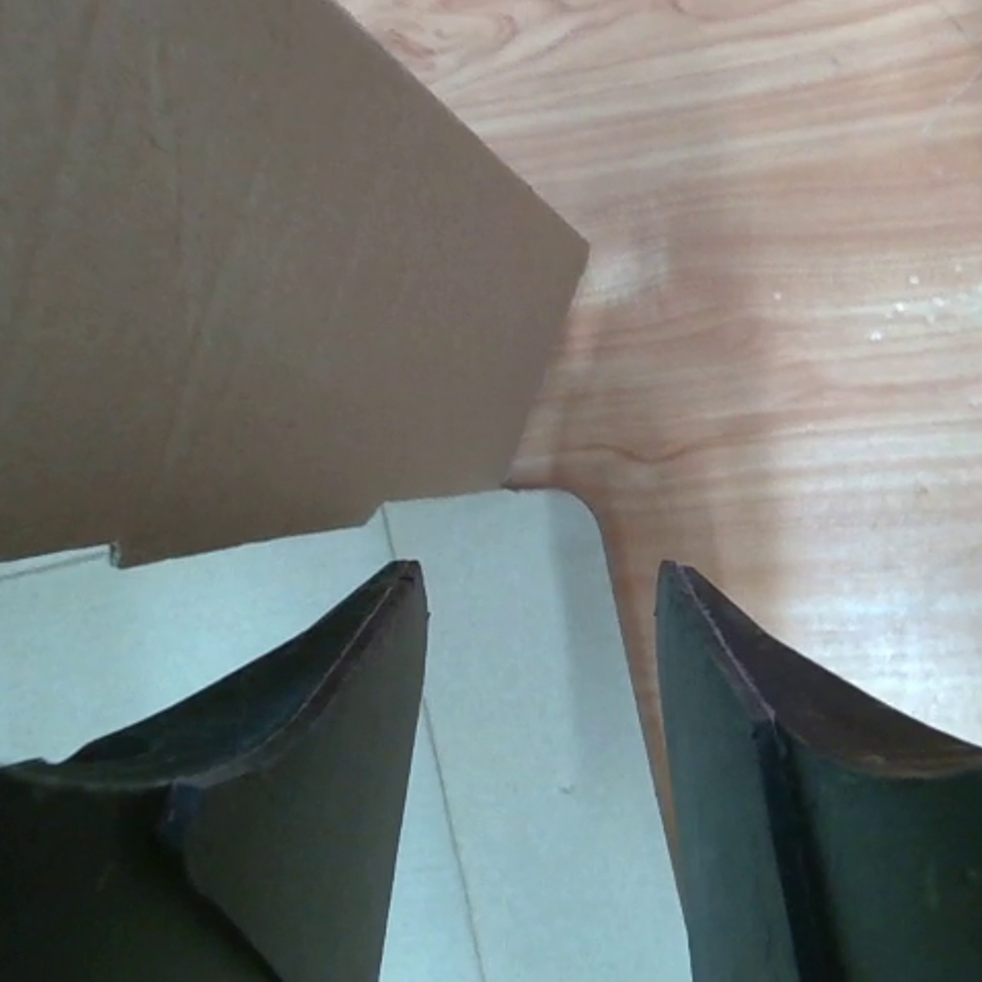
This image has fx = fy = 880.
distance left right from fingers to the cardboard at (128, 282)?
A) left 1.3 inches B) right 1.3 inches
A
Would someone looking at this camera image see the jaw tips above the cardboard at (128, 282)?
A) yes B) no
B
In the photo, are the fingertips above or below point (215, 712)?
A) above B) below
A
